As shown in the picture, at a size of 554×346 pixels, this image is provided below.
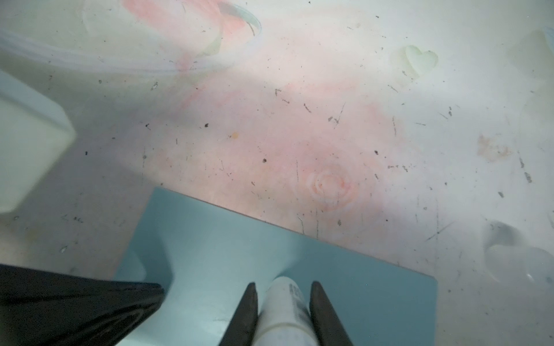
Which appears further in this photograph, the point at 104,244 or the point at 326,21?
the point at 326,21

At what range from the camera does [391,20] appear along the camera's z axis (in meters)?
0.207

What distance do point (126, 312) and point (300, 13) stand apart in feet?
0.888

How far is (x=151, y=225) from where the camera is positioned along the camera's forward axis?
0.469 feet

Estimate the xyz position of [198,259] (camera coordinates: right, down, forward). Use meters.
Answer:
(-0.059, 0.052, 0.138)

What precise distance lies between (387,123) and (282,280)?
152 mm

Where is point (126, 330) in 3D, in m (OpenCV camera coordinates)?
(-0.088, 0.079, 0.110)

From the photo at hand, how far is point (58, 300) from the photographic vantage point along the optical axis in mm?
84

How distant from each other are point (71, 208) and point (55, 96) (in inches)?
3.77

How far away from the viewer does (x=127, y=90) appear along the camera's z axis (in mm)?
171

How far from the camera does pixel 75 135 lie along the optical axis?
0.158m

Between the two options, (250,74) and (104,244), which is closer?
(104,244)

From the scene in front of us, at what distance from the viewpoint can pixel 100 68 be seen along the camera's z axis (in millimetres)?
175

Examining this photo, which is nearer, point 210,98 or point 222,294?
point 222,294

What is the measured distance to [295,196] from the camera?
154 mm

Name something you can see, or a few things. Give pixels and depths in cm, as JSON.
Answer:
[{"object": "white glue stick", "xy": [285, 306], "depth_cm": 7.9}]

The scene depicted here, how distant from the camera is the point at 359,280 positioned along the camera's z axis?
141 mm

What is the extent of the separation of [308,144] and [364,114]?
60 mm
